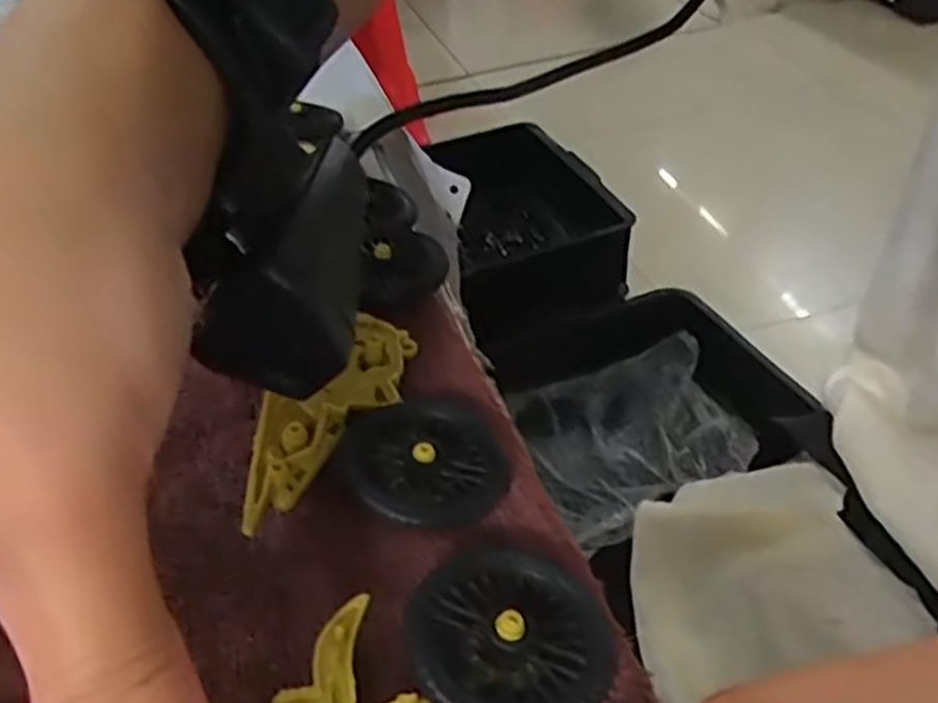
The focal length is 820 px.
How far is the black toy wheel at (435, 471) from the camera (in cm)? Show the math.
Edges: (339, 463), (510, 463)
True size: about 4.0 cm
Size in pixels = 510 - 339 = 171 px
Depth = focal length * true size / size in pixels = 820 * 4.0 / 171 = 19.2 cm
